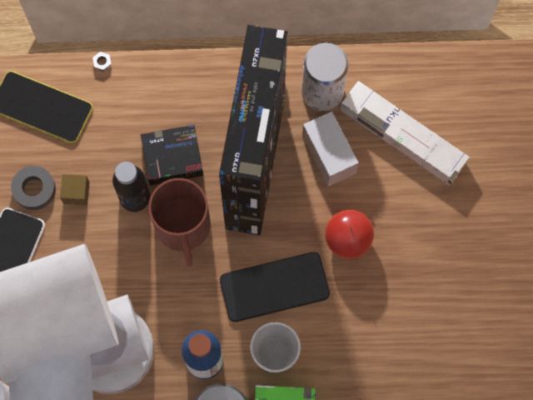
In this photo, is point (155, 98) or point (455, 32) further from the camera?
point (455, 32)

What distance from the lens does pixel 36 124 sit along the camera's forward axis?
1969mm

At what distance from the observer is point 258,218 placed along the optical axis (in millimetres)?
1835

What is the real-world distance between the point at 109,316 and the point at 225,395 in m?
0.697

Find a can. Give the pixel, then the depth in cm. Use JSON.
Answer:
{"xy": [324, 77], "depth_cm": 187.0}

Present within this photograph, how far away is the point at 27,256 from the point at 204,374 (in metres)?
0.328

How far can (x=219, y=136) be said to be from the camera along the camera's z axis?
6.474 ft

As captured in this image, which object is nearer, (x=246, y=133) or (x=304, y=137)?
(x=246, y=133)

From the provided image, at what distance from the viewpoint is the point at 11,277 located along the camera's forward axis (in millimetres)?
1123

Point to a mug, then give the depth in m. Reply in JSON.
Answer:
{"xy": [180, 215], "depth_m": 1.935}

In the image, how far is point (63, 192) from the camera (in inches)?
75.22

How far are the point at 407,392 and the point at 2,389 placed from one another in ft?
1.904

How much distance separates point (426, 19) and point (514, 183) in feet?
2.583

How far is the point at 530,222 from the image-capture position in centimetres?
193.8

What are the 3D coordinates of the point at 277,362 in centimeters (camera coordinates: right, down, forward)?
(1.6, 23.9, 187.6)

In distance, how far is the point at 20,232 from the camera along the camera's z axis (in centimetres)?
192.3

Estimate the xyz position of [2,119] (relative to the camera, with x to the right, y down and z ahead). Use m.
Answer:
(-0.408, -0.124, 1.980)

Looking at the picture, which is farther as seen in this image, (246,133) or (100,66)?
(100,66)

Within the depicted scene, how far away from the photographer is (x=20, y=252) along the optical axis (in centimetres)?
191.5
